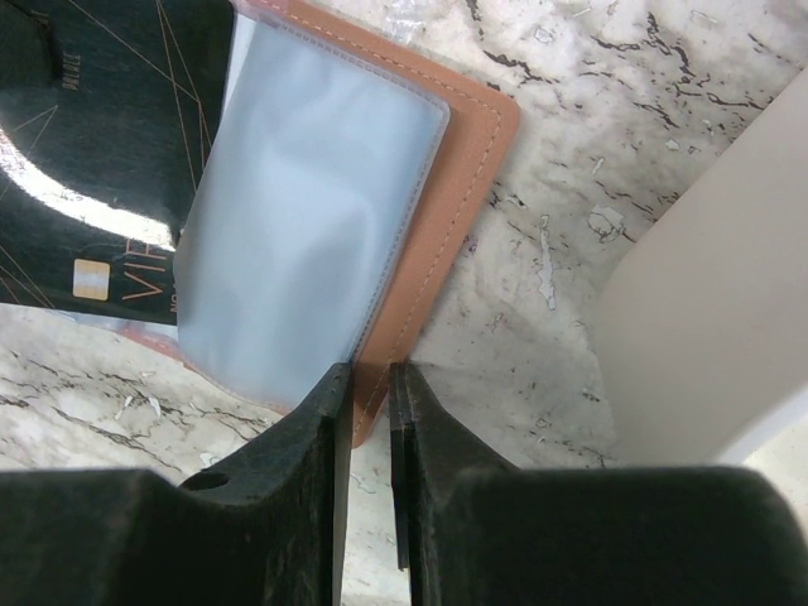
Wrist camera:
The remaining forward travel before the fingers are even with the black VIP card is 3.2cm.
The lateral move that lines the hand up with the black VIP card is 6.8cm to the left.
